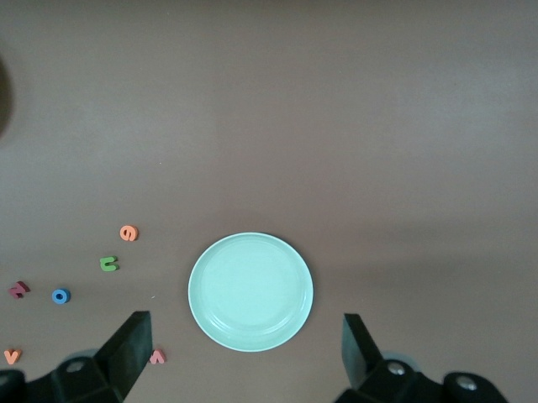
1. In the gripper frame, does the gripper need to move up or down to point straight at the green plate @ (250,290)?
down
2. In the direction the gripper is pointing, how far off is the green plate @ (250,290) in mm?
approx. 357 mm
